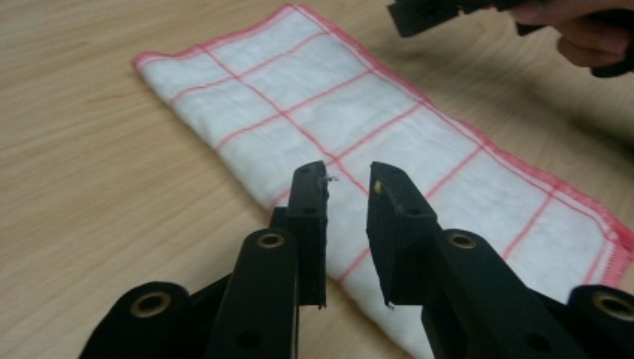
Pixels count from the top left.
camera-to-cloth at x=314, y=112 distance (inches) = 7.5
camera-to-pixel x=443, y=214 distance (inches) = 6.6
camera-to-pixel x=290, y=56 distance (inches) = 8.8
